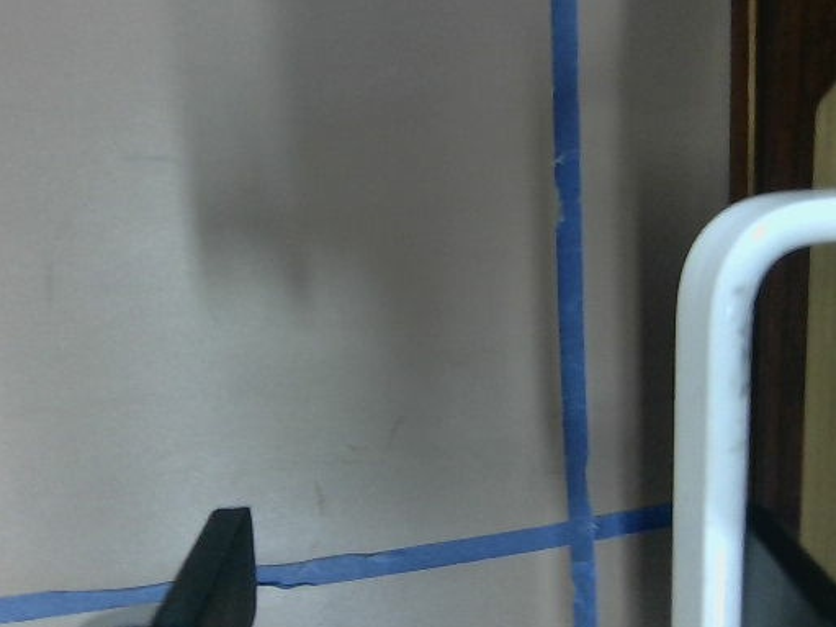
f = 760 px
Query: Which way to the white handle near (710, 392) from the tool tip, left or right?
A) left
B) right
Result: B) right
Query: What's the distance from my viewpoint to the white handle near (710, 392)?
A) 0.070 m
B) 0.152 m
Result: B) 0.152 m
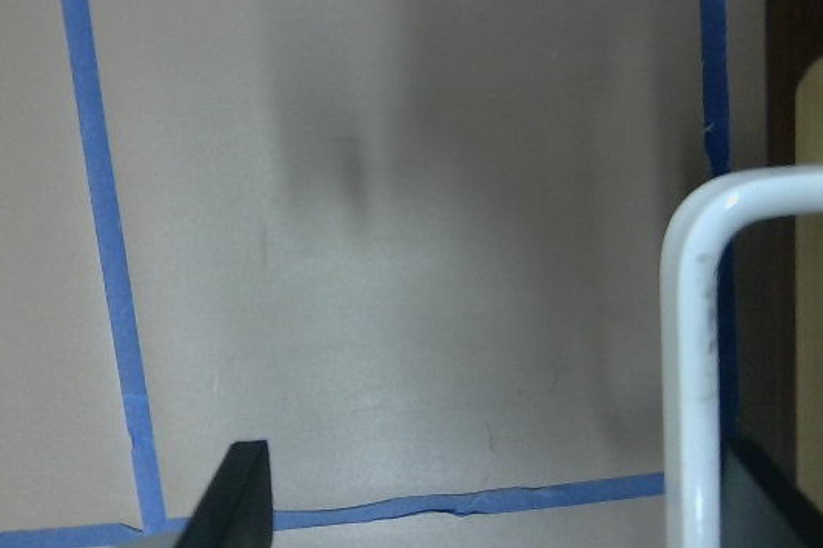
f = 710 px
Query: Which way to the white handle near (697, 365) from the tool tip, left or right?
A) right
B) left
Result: A) right
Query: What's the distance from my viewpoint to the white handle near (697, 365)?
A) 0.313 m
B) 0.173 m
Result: B) 0.173 m
